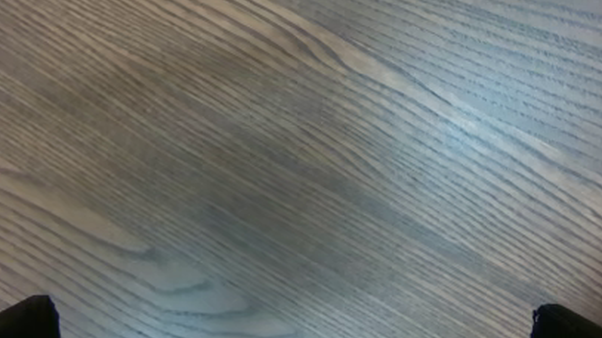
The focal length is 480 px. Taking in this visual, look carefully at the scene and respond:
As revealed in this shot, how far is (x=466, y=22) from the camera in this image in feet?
0.855

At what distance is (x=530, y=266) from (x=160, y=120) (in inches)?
8.97

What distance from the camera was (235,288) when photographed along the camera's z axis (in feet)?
0.946

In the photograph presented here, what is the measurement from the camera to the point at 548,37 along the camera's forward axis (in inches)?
10.15

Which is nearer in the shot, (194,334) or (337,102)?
(337,102)

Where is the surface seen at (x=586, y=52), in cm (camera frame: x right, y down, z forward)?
(15.5, -6.3, 25.7)

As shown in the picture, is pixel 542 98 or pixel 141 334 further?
pixel 141 334

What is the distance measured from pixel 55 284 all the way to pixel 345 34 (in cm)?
23.2

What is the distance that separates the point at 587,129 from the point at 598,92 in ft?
0.068

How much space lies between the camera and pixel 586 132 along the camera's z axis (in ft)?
0.858

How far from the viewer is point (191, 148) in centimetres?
28.1

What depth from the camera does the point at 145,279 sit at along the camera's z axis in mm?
293

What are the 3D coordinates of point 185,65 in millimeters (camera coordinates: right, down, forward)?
(-67, -60, 276)

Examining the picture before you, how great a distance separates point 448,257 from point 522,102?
96 mm

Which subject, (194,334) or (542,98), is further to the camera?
(194,334)

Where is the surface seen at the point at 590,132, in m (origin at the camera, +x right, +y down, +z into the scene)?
(0.159, -0.020, 0.261)

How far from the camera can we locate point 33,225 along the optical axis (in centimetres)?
29.5

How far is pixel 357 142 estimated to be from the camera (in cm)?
27.3

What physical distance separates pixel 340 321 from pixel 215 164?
0.387ft

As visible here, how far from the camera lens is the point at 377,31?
0.869 feet

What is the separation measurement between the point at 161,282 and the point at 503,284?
0.200 meters
